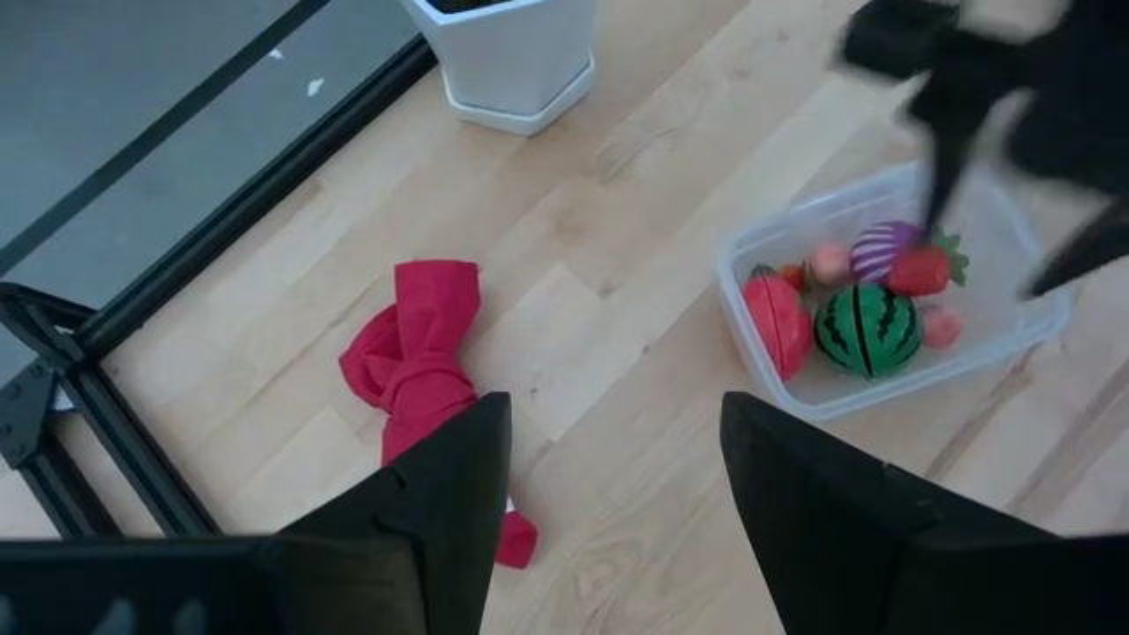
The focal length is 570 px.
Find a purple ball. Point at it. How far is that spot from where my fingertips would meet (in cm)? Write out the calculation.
Where the fingertips would meet: at (622, 423), depth ~ 11.0 cm
Purple ball: at (888, 237), depth ~ 37.6 cm
Forward = object depth - fingertip depth = 37.6 - 11.0 = 26.6 cm
Right of the fingertips ~ 20.1 cm
Down from the fingertips ~ -7.6 cm
Total distance = sqrt(forward**2 + right**2 + down**2) = sqrt(26.6**2 + 20.1**2 + (-7.6)**2) = 34.2 cm
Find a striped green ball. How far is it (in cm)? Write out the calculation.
Position in the image: (868, 323)
Opposite edges: (849, 369), (888, 290)
Size in the image = sqrt((888 - 849)**2 + (369 - 290)**2) = 88 px
Actual size ~ 5.4 cm
Distance = focal length * actual size / size in the image = 570 * 5.4 / 88 = 35.0 cm
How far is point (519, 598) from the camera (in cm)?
37.3
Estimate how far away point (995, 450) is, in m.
0.370
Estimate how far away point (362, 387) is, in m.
0.393
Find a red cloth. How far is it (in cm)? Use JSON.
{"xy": [401, 369], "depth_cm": 36.4}
